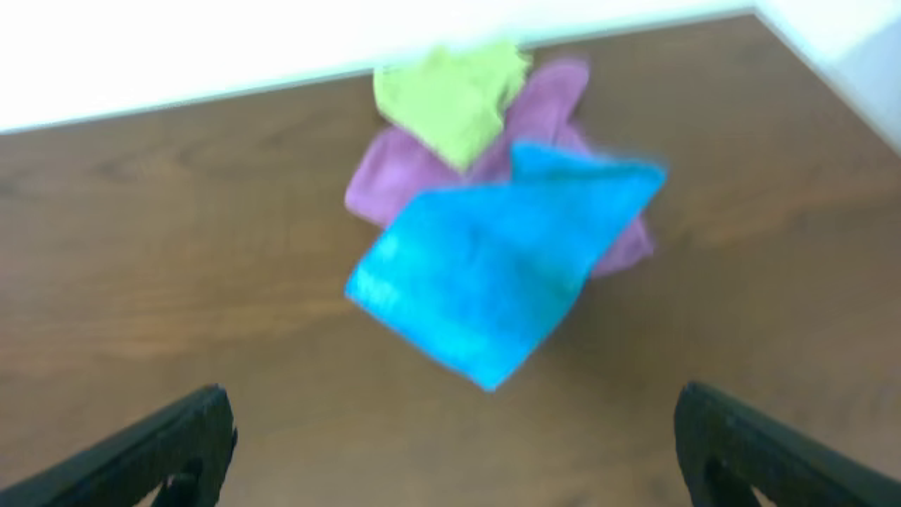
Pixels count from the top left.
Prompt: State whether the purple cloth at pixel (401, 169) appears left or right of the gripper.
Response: left

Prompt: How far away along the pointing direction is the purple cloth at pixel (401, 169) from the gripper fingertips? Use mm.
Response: about 407 mm

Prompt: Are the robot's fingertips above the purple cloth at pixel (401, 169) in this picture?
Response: no

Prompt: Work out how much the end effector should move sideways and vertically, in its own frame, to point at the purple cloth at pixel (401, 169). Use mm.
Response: left 50 mm, then down 52 mm

